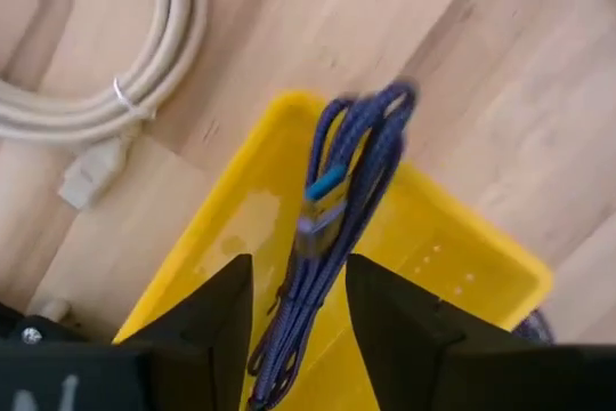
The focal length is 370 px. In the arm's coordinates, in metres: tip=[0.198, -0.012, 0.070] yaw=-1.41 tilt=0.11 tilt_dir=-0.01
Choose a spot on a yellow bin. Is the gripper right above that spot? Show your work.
Yellow bin: pixel (448, 257)
Spot straight below the gripper: (302, 273)
Gap right in the picture: about 0.071 m
Gap up in the picture: about -0.017 m (as if seen from straight overhead; perspective puts the point's pixel above the landing spot)
Picture right, in the arm's axes = (cos(yaw), sin(yaw)) = (cos(-1.41), sin(-1.41)) = (0.160, -0.987)
Picture up, in the arm's axes = (-sin(yaw), cos(yaw)) = (0.987, 0.160)
Move = gap right * picture right + gap up * picture up = 0.071 * (0.160, -0.987) + (-0.017) * (0.987, 0.160) = (-0.005, -0.073) m
Goal = tip + move = (0.198, -0.012) + (-0.005, -0.073) = (0.193, -0.085) m
Distance to move = sqrt((-0.005)^2 + (-0.073)^2) = 0.073 m
Lined up (within 0.02 m)? 0.073 >= 0.02, so no
